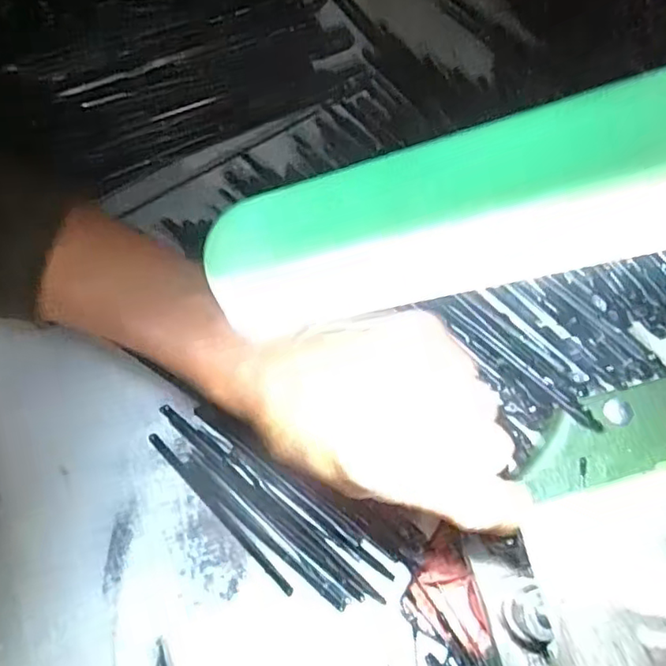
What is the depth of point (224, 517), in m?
0.285
